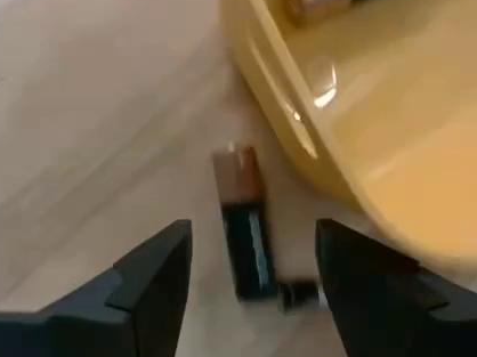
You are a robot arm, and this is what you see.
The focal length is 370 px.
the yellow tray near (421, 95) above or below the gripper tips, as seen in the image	Above
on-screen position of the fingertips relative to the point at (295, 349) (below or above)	Above
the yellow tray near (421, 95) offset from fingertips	Right: 61 mm, up: 37 mm, forward: 38 mm
